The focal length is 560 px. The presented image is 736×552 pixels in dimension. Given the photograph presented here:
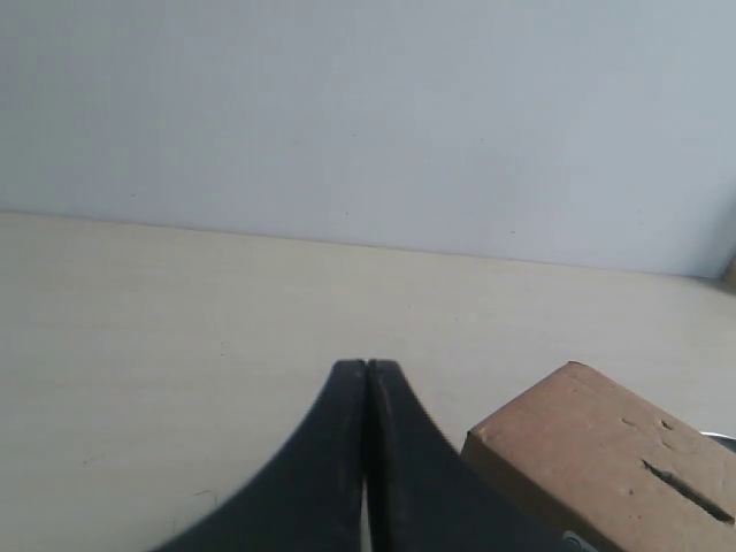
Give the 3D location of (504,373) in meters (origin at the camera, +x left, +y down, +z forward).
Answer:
(-0.130, 0.115, 0.531)

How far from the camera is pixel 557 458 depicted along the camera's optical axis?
27.4cm

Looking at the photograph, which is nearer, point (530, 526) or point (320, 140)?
point (530, 526)

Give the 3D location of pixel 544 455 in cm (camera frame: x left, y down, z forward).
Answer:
(-8.6, 9.8, 27.3)

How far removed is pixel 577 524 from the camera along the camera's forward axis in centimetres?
24.5

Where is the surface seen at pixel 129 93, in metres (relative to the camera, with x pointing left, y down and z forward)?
(0.234, -0.156, 0.567)

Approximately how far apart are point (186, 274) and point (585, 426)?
0.397 metres

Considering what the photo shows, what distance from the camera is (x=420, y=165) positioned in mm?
691

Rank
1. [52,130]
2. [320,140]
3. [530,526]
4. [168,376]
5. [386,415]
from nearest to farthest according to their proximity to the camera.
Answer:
[530,526], [386,415], [168,376], [52,130], [320,140]

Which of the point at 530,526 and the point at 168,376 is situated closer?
the point at 530,526

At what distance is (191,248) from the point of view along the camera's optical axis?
0.614 m

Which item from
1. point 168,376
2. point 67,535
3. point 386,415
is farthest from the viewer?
point 168,376

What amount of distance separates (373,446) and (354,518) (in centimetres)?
2.9

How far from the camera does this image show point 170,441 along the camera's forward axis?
36.8 cm

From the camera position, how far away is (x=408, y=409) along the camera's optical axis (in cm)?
9.3

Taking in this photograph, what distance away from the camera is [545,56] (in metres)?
0.663

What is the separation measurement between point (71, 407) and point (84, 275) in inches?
7.04

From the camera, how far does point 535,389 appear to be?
0.325 m

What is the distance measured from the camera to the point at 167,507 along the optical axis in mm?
323

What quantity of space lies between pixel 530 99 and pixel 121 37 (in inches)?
17.88

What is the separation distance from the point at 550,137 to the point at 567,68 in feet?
0.277

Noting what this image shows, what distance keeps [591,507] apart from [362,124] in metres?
0.483

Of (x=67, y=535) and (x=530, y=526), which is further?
(x=67, y=535)
